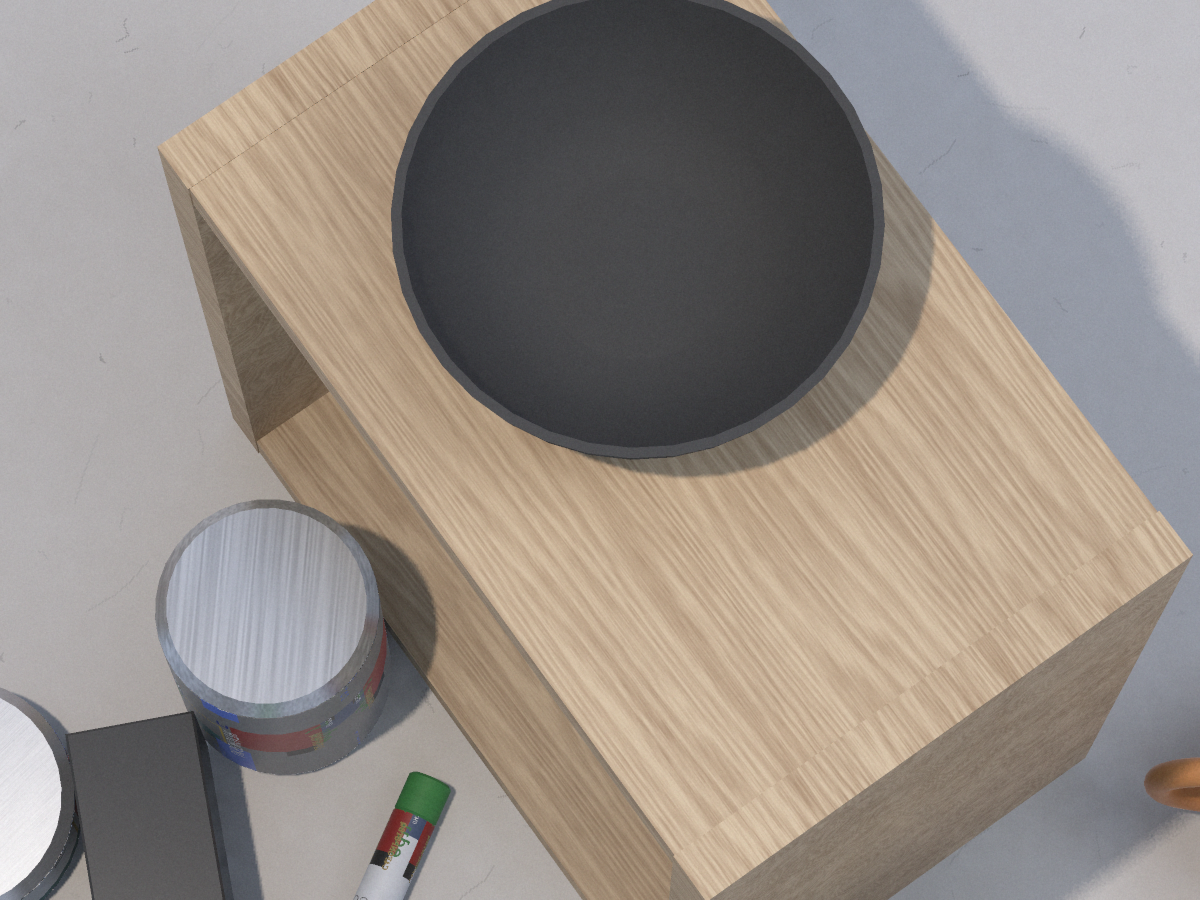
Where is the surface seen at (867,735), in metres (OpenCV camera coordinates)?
(0.076, 0.081, 1.387)

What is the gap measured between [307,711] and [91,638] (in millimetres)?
141

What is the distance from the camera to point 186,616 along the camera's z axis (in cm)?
160.4

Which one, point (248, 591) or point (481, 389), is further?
point (248, 591)

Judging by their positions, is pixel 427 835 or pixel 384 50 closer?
pixel 384 50

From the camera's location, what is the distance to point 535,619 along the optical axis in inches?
54.95

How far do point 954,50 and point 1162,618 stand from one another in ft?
0.727

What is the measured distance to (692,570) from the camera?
1.399 metres

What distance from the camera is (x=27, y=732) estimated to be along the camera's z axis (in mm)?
1670

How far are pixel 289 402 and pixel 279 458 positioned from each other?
0.083ft

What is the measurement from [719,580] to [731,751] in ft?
0.164

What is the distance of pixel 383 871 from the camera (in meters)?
1.678

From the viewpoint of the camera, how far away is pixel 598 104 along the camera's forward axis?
141.8cm

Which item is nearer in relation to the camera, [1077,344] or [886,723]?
[886,723]

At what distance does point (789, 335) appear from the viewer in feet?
4.588

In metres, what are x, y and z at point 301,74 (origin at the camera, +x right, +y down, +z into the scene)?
(-0.088, -0.110, 1.436)

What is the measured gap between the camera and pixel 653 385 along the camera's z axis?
4.616ft
